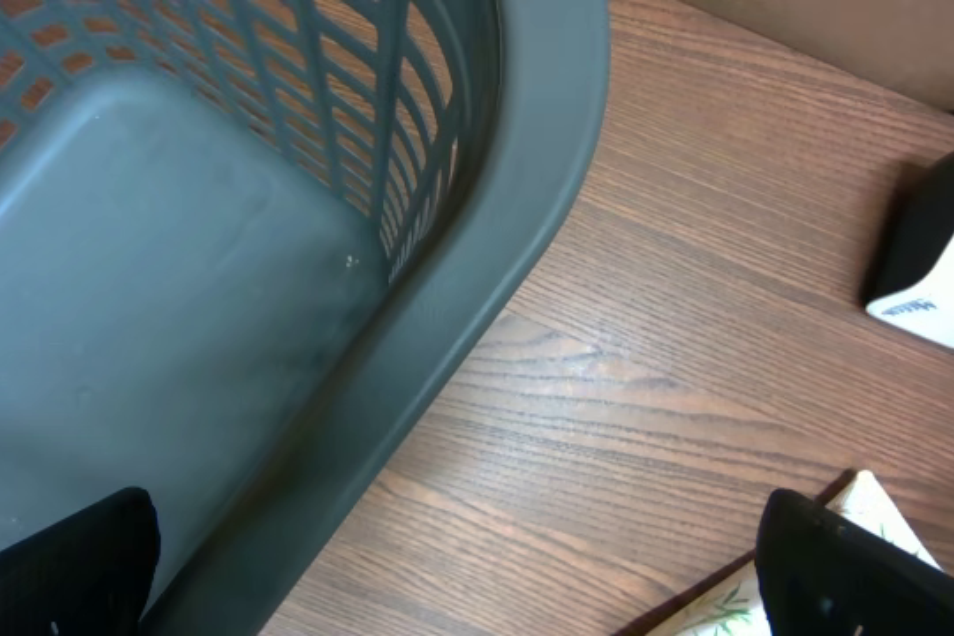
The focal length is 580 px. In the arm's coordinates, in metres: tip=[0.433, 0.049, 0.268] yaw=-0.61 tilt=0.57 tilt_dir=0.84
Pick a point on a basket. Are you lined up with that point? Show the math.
Basket: at (227, 196)
Spot straight below the gripper: (415, 421)
Error right in the picture ≈ -0.121 m
Error up in the picture ≈ 0.138 m
Picture right, in the arm's axes = (cos(yaw), sin(yaw)) = (cos(-0.61), sin(-0.61)) = (0.820, -0.573)
Picture up, in the arm's axes = (-sin(yaw), cos(yaw)) = (0.573, 0.820)
Move = error right × picture right + error up × picture up = -0.121 × (0.820, -0.573) + 0.138 × (0.573, 0.820) = (-0.020, 0.182) m
Target = tip + move = (0.433, 0.049) + (-0.020, 0.182) = (0.413, 0.231) m
Length of the move = √((-0.020)² + 0.182²) = 0.183 m
Lined up (within 0.02 m)? 0.183 ≥ 0.02, so no
